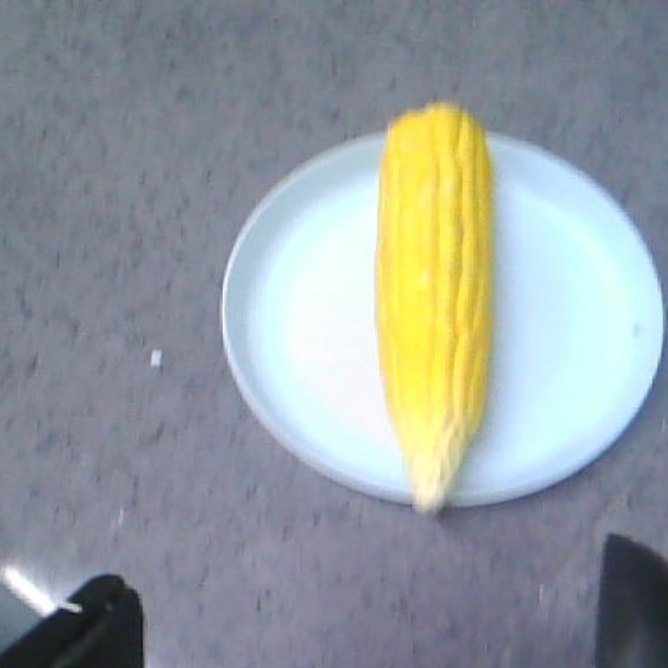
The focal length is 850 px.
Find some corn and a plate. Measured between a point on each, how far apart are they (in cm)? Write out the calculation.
Corn: at (432, 303), depth ≈ 32.8 cm
Plate: at (576, 282), depth ≈ 38.3 cm
Offset in the image plane ≈ 7.1 cm
Depth offset = 38.3 - 32.8 = 5.5 cm
Total distance = √(offset in the image plane² + depth offset²) = √(7.1² + 5.5²) = 9.0 cm
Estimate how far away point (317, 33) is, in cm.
44.8
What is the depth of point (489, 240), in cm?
35.3
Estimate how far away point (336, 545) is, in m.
0.342
